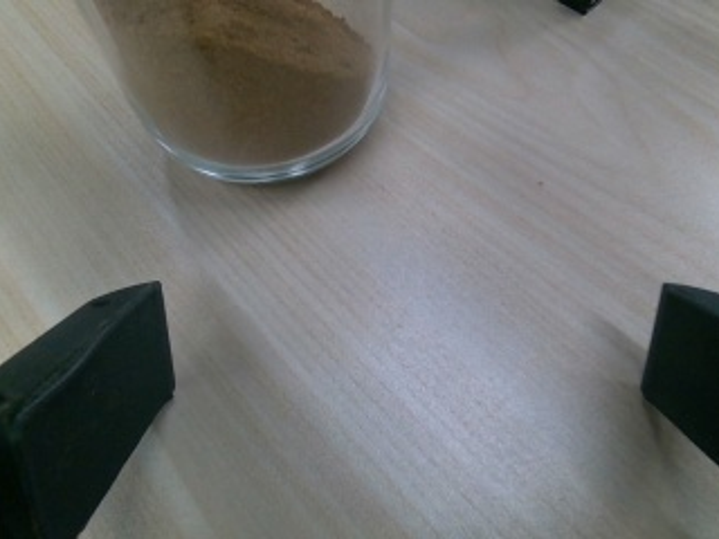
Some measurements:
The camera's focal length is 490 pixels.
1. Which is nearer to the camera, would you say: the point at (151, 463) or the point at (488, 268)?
The point at (151, 463) is nearer the lens.
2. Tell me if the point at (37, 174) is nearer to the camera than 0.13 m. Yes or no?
No.
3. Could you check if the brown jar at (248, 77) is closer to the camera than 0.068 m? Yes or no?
No.
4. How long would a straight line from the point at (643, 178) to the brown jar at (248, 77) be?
About 0.129 m apart.
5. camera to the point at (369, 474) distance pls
The point at (369, 474) sits about 0.121 m away.
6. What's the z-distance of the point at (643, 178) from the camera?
0.160 m or so.
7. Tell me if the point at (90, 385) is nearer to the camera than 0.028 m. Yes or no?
No.
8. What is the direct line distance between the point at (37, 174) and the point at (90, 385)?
Roughly 0.130 m in a straight line.
